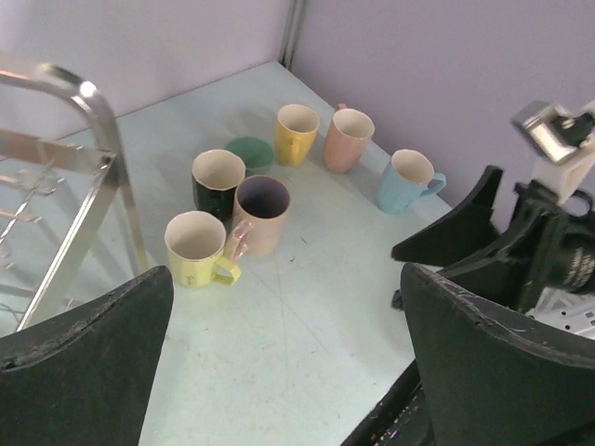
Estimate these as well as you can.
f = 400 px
### In the robot's view, is the pale pink mug near x=350, y=132 narrower than 3.8 centimeters? Answer yes or no.
No

### To get the light blue cup near x=408, y=176 to the horizontal middle of the wrist-camera image, which way does it need to be moved sideways?
Left

### From the viewpoint of the camera, is the black cup near x=218, y=166 to the right or left of the pale pink mug near x=350, y=132?
Left

### Getting the light blue cup near x=408, y=176 to the pale yellow cup near x=298, y=118 means moving it which way on screen, right or left?
Left

